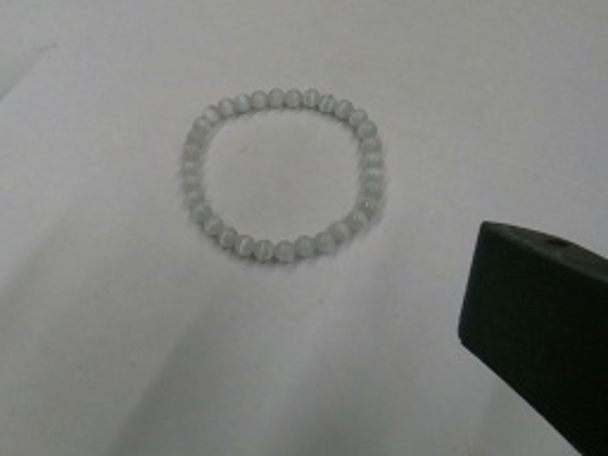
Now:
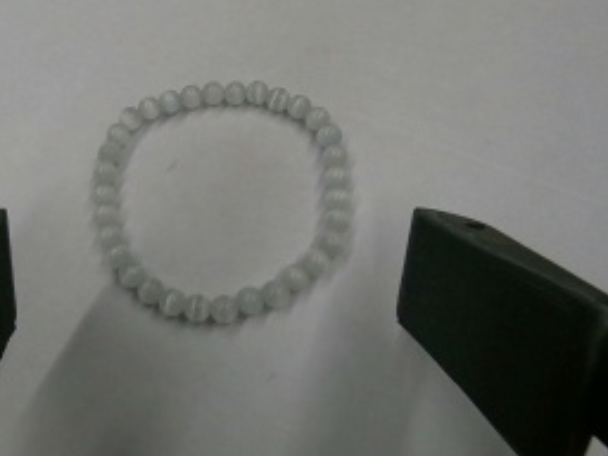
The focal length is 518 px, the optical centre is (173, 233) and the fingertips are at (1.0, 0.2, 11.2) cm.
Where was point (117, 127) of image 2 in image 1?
[201, 119]
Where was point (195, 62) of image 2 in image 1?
[262, 74]
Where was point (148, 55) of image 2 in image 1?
[225, 68]
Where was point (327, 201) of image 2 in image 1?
[365, 176]
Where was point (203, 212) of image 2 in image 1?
[268, 183]
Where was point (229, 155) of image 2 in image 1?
[288, 143]
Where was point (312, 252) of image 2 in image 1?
[354, 212]
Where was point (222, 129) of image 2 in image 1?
[282, 124]
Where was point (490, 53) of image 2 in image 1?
[497, 72]
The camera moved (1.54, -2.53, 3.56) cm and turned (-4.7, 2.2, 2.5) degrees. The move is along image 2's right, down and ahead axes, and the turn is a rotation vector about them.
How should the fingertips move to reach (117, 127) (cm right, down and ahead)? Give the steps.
In image 1: (201, 119)
Lens distortion: small
Without the rotation = (201, 119) rotated by (4.7, -2.2, -2.5) degrees = (175, 73)
Shift in x = 175 - 117 = 58 px
Pixels from centre = 175 - 173 = 2 px
Depth = (focal length * move right - pixels from centre * move ahead) / shift = (518 * 1.54 - 2 * 3.56) / 58 = (797.72 - 7.12) / 58 = 790.6 / 58 = 13.6 cm
Right of the camera = (x - centre x) * depth / focal length = (117 - 173) * 13.6 / 518 = -1.5 cm
Down from the camera = (y - centre y) * depth / focal length = (127 - 233) * 13.6 / 518 = -2.8 cm
From the fingertips = (right, down, depth) - fingertips = (-1.5, -2.8, 13.6) - (1.0, 0.2, 11.2) = (-2.5, -3.0, 2.4) cm
Between the fingers? no
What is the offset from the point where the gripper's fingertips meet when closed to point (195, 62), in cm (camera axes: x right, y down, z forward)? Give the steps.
In image 1: (262, 74)
Lens distortion: small
Without the rotation = (262, 74) rotated by (4.7, -2.2, -2.5) degrees = (236, 24)
Shift in x = 236 - 195 = 41 px
Pixels from centre = 236 - 173 = 63 px
Depth = (focal length * move right - pixels from centre * move ahead) / shift = (518 * 1.54 - 63 * 3.56) / 41 = (797.72 - 224.28) / 41 = 573.44 / 41 = 14.0 cm
Right of the camera = (x - centre x) * depth / focal length = (195 - 173) * 14.0 / 518 = 0.6 cm
Down from the camera = (y - centre y) * depth / focal length = (62 - 233) * 14.0 / 518 = -4.6 cm
From the fingertips = (right, down, depth) - fingertips = (0.6, -4.6, 14.0) - (1.0, 0.2, 11.2) = (-0.4, -4.8, 2.8) cm
Between the fingers? no
